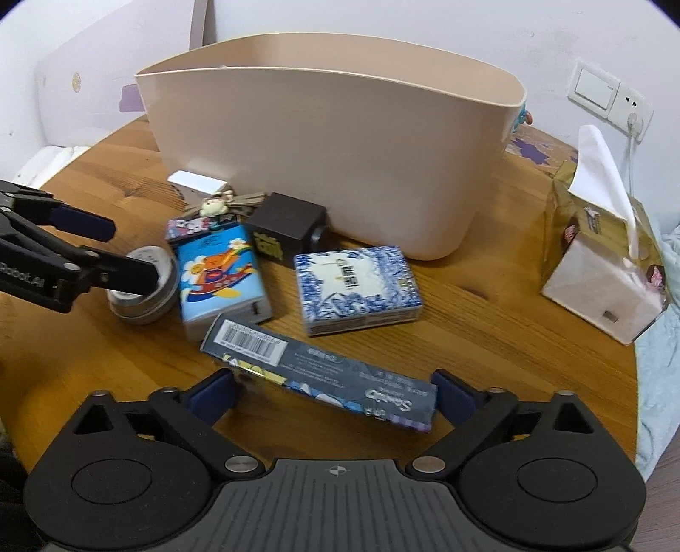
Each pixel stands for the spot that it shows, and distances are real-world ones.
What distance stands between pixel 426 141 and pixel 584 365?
0.176m

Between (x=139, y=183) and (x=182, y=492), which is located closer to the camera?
(x=182, y=492)

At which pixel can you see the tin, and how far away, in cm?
(144, 307), 16.4 cm

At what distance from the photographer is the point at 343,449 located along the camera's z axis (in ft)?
0.451

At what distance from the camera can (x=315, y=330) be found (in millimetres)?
164

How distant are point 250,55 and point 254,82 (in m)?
0.235

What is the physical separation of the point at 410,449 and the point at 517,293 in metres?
0.134

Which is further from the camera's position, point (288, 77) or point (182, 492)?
point (288, 77)

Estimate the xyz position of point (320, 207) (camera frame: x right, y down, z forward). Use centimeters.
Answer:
(-1.1, -5.7, 19.2)

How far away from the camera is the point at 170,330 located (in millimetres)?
171

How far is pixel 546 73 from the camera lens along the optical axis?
0.353m

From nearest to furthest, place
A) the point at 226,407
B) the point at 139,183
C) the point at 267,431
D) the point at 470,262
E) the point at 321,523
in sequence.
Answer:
the point at 321,523
the point at 226,407
the point at 267,431
the point at 470,262
the point at 139,183

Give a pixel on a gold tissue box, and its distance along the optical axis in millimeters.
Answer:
[604, 263], 150 millimeters

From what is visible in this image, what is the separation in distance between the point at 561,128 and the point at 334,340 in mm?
583

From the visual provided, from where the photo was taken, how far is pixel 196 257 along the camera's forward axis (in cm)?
17.8

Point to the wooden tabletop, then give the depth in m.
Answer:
(489, 323), 0.183 m

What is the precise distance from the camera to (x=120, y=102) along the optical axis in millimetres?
678

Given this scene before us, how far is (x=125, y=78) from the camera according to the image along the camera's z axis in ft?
2.009

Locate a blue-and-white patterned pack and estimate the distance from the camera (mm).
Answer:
(359, 289), 167 mm

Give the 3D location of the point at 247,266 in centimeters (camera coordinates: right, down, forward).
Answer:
(-5.1, -1.8, 17.2)

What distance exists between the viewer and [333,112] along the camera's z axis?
0.135m

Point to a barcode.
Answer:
(250,342)
